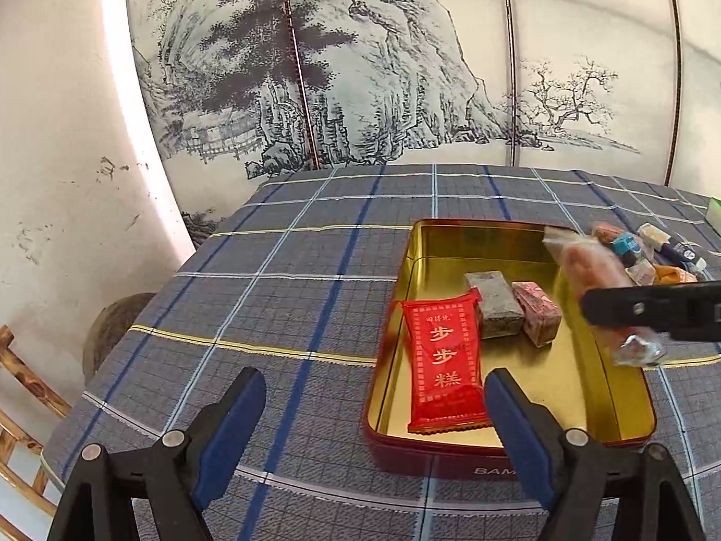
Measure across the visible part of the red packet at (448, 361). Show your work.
Real size ≈ 5.0 cm
Opposite edges: (410, 364), (479, 359)
Apparent size = sqrt((479 - 410)^2 + (364 - 359)^2) = 69 px
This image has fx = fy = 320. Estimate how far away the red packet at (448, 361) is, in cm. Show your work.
Depth = focal length * real size / apparent size = 320 * 5.0 / 69 = 23.2 cm
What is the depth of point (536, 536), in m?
0.128
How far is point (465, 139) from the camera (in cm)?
69.8
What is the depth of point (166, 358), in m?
0.273
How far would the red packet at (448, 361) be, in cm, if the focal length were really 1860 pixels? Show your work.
Depth = focal length * real size / apparent size = 1860 * 5.0 / 69 = 134.8 cm
